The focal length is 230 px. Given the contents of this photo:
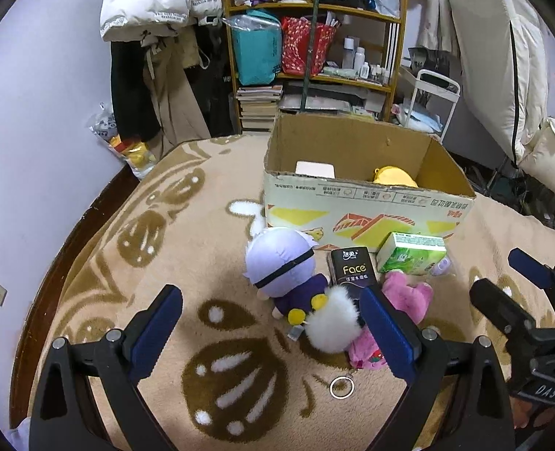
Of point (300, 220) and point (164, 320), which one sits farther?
point (300, 220)

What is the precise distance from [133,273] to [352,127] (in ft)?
1.21

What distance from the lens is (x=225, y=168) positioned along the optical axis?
0.38m

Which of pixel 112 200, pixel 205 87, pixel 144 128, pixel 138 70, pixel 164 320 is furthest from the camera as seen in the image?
pixel 112 200

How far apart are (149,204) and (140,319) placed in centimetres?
32.7

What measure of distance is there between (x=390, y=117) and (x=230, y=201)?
2.830 ft

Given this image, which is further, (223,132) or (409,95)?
(223,132)

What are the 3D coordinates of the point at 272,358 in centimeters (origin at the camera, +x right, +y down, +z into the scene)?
(-0.4, 13.3, 19.7)

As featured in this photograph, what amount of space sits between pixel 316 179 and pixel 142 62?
0.89 meters

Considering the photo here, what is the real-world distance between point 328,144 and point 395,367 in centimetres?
29.9

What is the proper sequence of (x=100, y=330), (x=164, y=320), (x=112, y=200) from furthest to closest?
1. (x=112, y=200)
2. (x=100, y=330)
3. (x=164, y=320)

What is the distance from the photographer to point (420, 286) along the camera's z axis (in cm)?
20.5

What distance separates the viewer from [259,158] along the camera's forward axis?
1.290 ft

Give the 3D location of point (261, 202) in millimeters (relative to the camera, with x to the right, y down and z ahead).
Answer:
(-23, -33, 320)

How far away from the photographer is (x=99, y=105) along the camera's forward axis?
2.226 feet

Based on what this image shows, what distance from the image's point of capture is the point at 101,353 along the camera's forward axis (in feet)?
0.16

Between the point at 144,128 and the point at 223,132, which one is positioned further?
the point at 223,132

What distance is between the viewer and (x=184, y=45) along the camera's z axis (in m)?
0.65

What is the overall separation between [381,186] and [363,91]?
0.90 m

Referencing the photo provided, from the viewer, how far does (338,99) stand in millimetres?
881

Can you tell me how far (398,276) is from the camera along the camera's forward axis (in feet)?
0.72

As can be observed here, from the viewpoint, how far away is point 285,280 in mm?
206

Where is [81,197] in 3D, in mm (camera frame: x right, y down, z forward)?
(-932, -133, 766)
